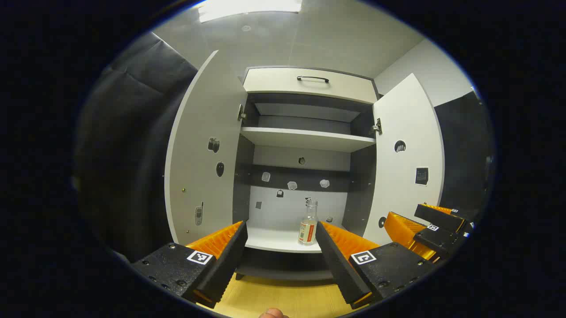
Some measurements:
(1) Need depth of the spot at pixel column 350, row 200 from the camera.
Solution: I'd say 58.8 centimeters.
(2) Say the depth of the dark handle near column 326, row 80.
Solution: Somewhere near 43.5 centimeters.
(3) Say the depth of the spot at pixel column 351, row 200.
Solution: Close to 57.3 centimeters.
